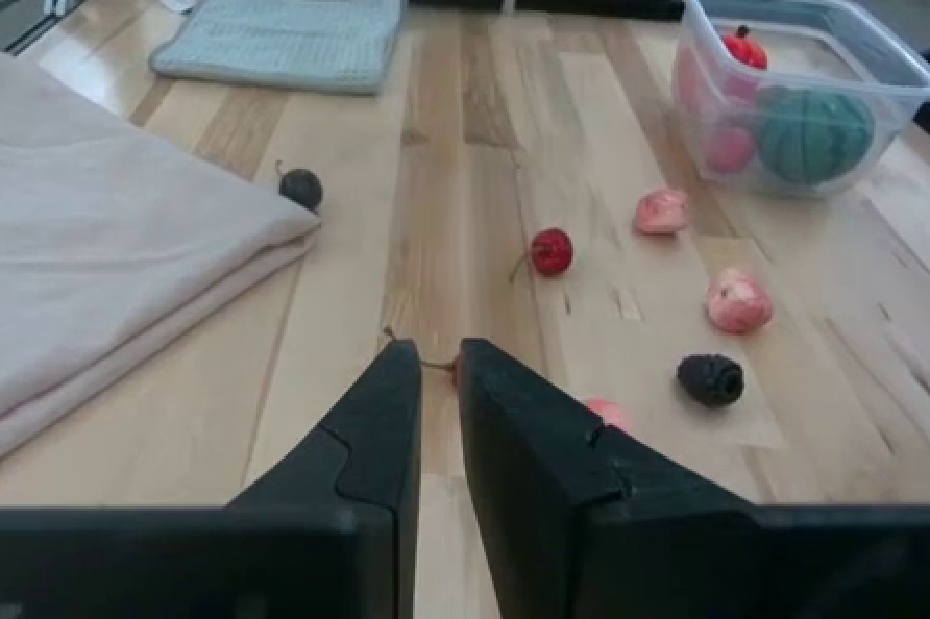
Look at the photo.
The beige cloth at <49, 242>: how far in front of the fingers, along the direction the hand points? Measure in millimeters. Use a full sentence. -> Measured along the approach axis, the fingertips are short of the beige cloth at <49, 242> by 231 millimeters.
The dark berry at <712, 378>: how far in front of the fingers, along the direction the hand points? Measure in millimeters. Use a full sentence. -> Measured along the approach axis, the fingertips are short of the dark berry at <712, 378> by 151 millimeters.
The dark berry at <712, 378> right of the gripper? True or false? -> True
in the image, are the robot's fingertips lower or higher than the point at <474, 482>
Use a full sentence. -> In the image, the robot's fingertips appear higher than the point at <474, 482>.
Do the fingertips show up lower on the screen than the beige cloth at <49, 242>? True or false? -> True.
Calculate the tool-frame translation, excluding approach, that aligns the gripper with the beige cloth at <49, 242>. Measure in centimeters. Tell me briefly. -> Shift 18 centimeters to the left and 6 centimeters down.
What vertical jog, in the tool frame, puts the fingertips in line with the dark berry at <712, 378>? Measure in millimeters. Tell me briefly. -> Move the gripper 96 millimeters down.
